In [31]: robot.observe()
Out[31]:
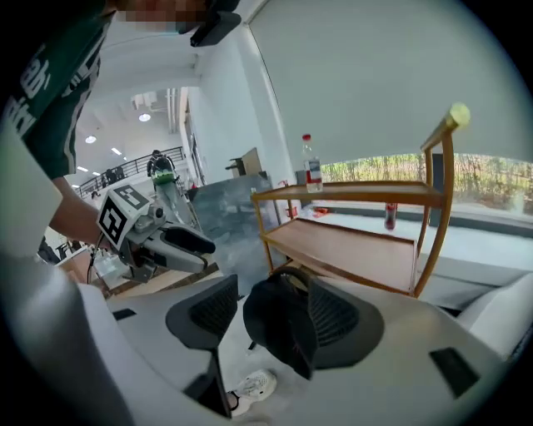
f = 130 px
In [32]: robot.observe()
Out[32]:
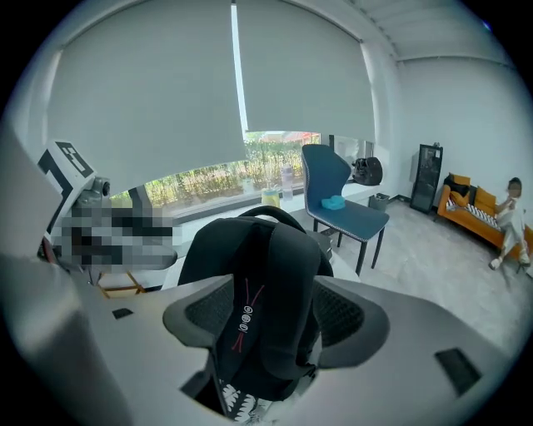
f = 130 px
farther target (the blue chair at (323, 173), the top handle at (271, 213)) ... The blue chair.
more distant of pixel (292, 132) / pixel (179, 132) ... Pixel (292, 132).
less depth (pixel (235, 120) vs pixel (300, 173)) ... Pixel (235, 120).
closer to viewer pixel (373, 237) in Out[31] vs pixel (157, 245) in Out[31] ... Pixel (157, 245) in Out[31].
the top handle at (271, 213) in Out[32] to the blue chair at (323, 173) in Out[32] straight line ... 68.7cm.
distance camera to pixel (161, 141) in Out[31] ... 526.0cm.
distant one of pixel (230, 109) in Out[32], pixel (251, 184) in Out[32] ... Pixel (251, 184) in Out[32].
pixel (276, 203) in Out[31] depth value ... 92.8cm.
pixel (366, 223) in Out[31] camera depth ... 65.1cm.
